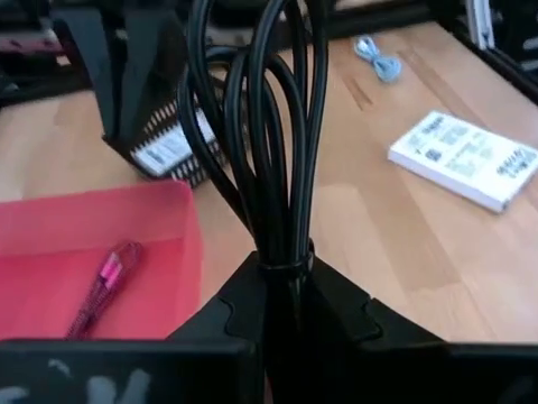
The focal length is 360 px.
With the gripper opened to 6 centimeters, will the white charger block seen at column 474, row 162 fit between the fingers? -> no
